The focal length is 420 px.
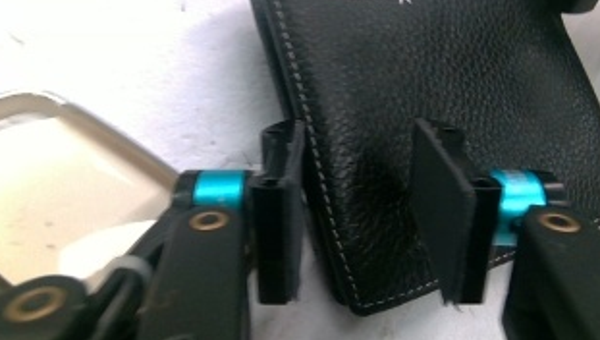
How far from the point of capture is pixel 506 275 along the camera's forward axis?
114 millimetres

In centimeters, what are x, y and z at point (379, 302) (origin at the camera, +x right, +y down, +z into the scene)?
(1.9, 3.1, 10.0)

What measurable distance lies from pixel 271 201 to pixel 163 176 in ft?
0.101

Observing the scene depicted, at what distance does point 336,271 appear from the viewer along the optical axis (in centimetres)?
9.6

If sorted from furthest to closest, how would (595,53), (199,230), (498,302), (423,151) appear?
(595,53) → (498,302) → (423,151) → (199,230)

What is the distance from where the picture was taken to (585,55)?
0.630 feet

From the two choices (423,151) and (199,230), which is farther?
(423,151)

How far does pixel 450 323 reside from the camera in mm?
112

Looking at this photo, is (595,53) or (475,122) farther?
(595,53)

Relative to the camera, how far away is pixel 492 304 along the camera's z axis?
110mm

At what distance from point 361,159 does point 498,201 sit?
36mm

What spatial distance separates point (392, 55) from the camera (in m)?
0.107

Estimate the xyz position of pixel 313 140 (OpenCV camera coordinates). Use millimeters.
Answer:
(3, -7, 95)

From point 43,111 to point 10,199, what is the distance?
0.075 feet

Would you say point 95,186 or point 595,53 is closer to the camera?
point 95,186

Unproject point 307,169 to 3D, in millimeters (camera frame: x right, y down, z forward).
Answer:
(2, 0, 96)

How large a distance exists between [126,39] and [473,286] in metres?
0.111

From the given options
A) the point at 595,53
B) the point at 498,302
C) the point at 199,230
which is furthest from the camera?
the point at 595,53

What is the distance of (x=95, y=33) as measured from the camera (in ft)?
0.392

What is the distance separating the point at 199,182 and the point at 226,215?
0.014 m

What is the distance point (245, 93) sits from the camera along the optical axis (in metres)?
0.125

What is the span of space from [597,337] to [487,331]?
3.01 inches

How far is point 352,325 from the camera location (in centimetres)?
10.4
